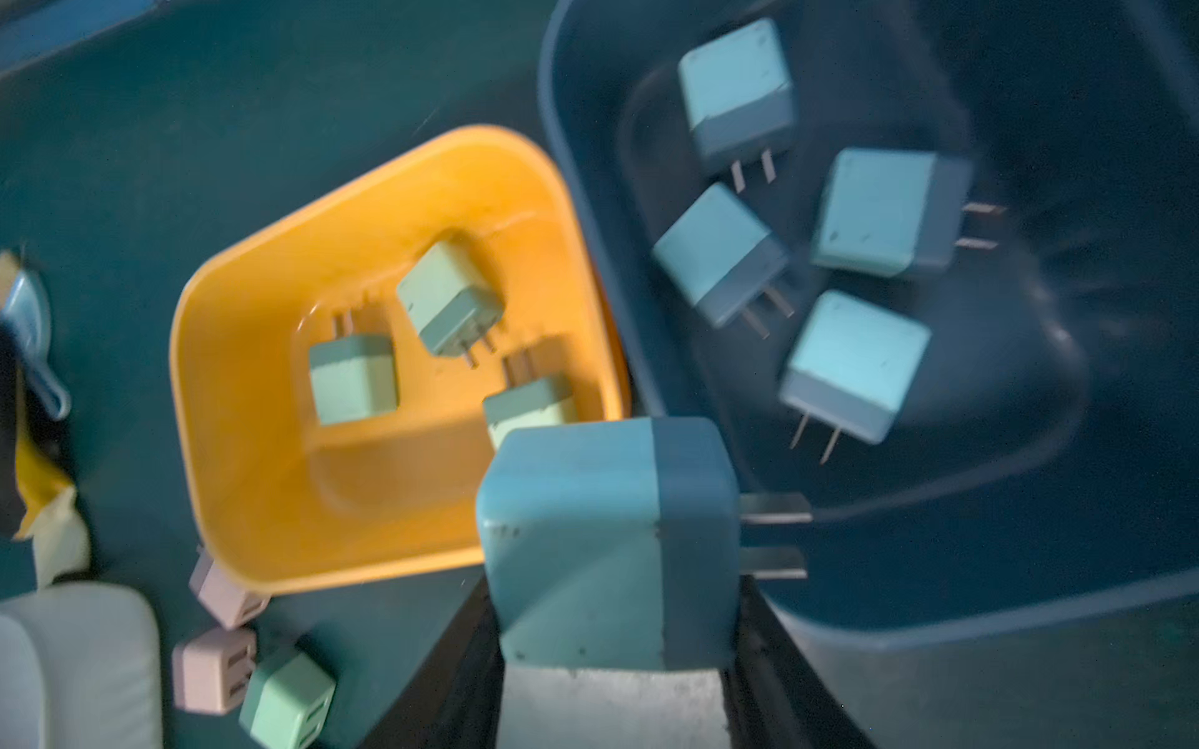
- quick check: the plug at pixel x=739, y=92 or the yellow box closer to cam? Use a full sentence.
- Between the yellow box and the plug at pixel x=739, y=92, the nearer to the camera turns out to be the plug.
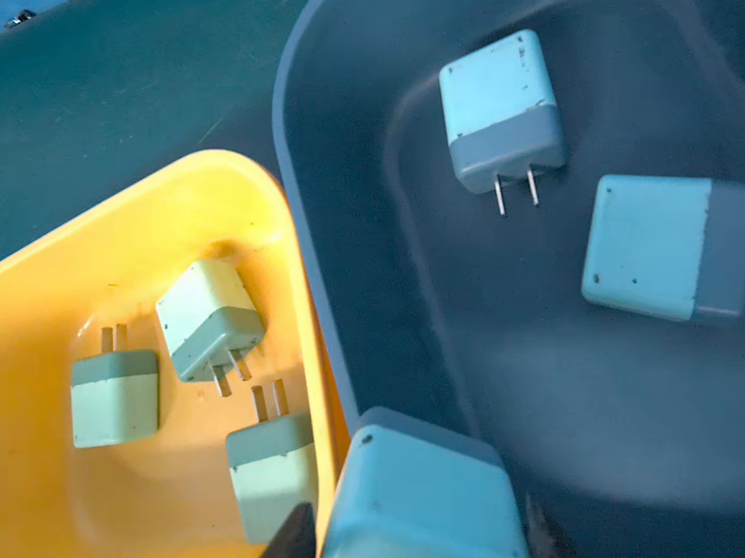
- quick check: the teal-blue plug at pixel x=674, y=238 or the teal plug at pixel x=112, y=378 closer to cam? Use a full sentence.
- Between the teal plug at pixel x=112, y=378 and the teal-blue plug at pixel x=674, y=238, the nearer to the camera turns out to be the teal-blue plug.
